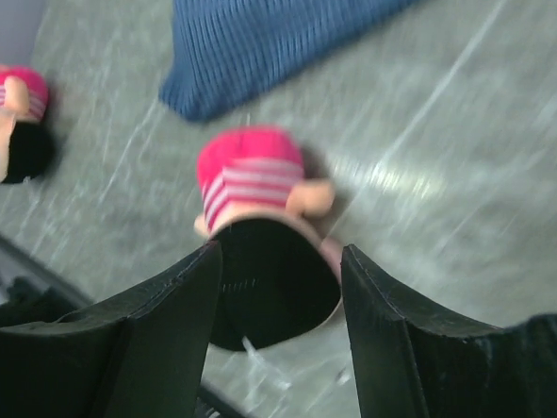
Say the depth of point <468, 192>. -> 24.9 centimeters
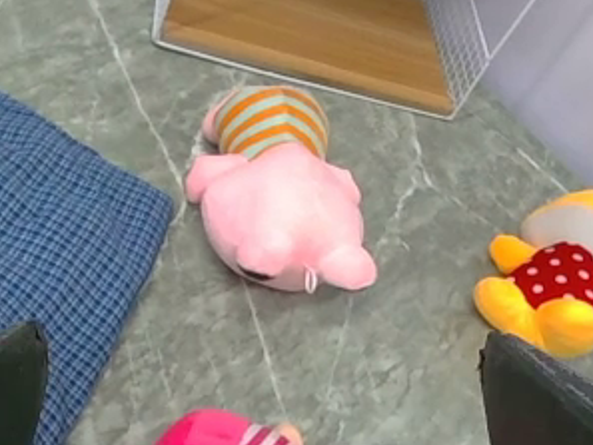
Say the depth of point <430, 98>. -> 77.6 centimeters
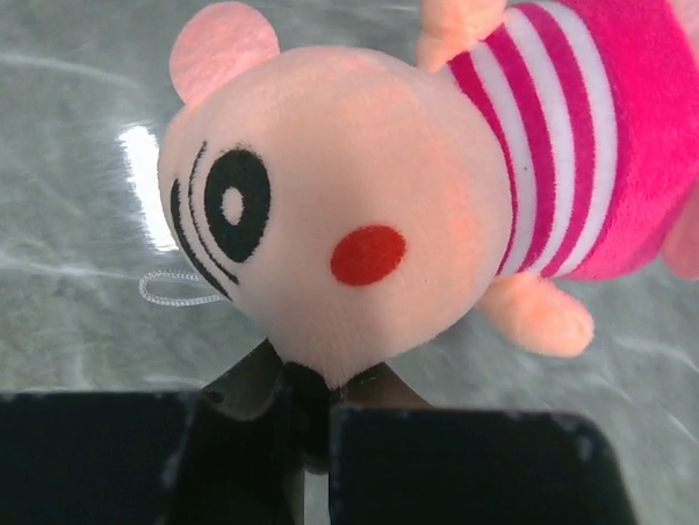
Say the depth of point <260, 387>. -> 8.1 centimeters
